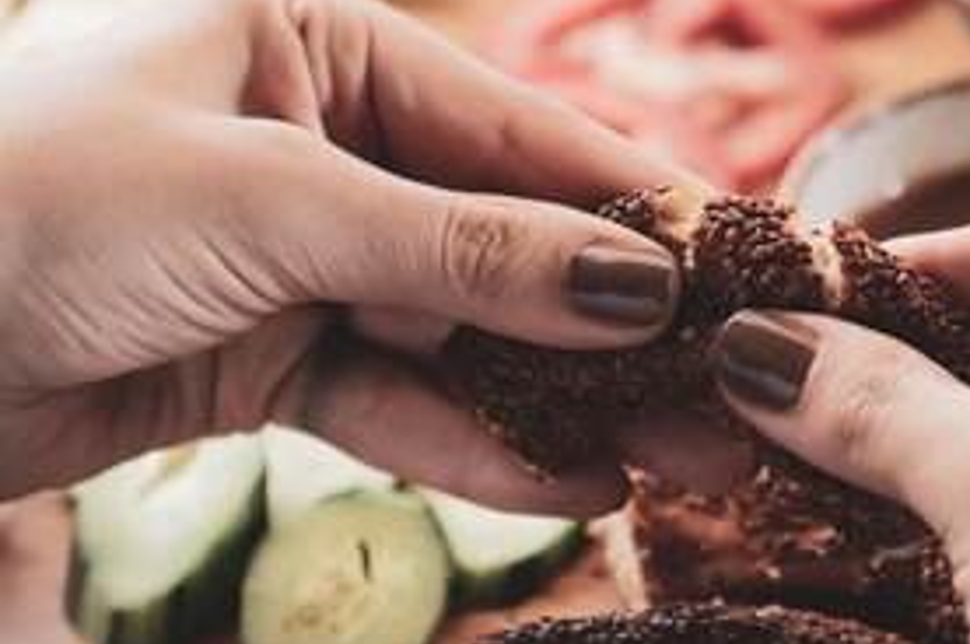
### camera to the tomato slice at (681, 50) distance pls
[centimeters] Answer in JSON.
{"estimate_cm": 80.9}

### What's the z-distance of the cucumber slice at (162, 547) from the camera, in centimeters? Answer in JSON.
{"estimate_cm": 67.4}

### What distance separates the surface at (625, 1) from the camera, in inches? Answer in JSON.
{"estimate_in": 32.5}

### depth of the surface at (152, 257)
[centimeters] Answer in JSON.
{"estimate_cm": 61.3}

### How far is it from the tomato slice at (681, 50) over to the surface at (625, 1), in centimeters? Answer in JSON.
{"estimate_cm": 2.3}

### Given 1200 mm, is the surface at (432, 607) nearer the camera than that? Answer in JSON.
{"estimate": true}

